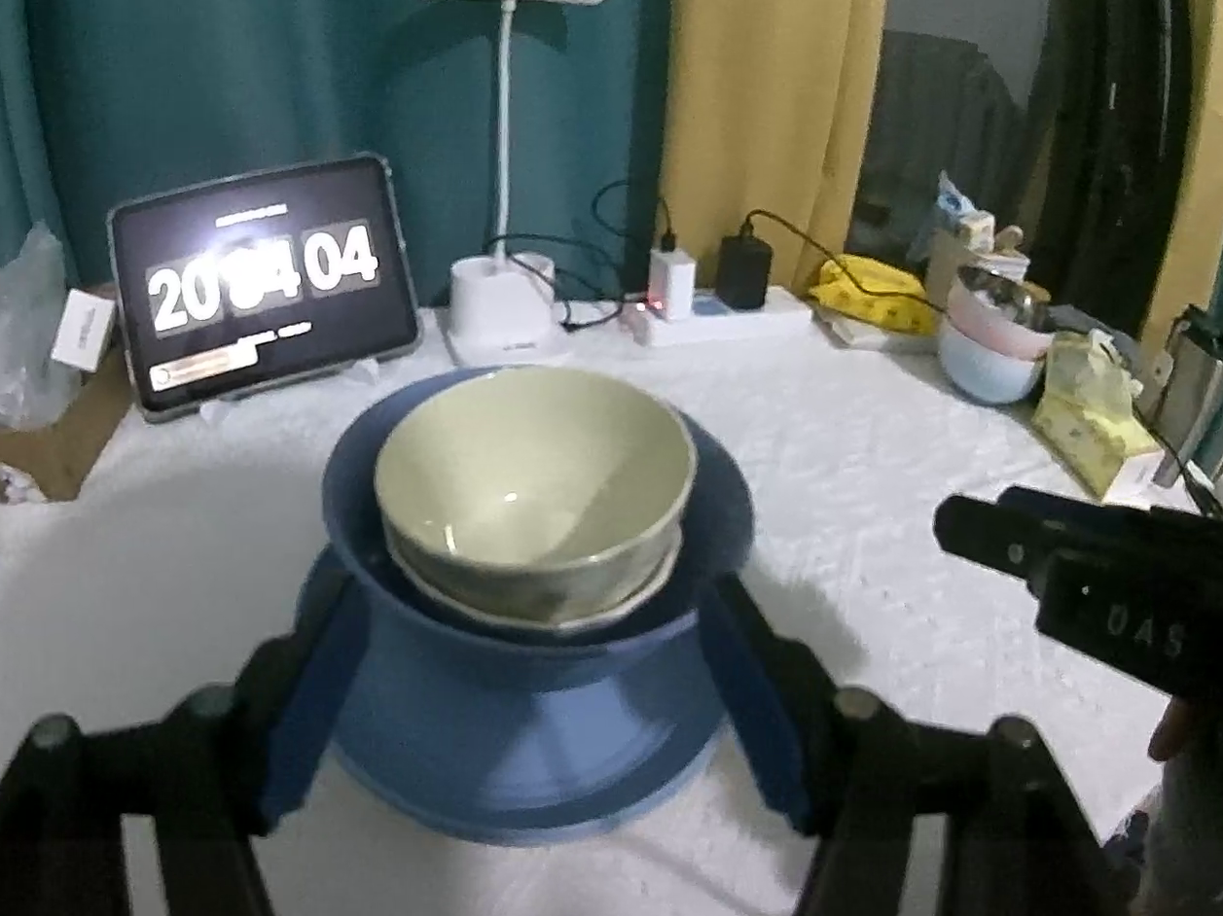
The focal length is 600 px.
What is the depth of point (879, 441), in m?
0.417
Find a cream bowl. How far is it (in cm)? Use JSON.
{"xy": [532, 486], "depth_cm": 27.3}
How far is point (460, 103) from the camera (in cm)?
45.2
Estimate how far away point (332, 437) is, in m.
0.416
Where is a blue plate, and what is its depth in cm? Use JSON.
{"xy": [532, 789], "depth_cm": 20.6}
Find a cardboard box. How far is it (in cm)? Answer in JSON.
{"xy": [46, 447], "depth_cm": 31.2}
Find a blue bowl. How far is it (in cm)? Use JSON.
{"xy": [534, 652], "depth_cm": 16.3}
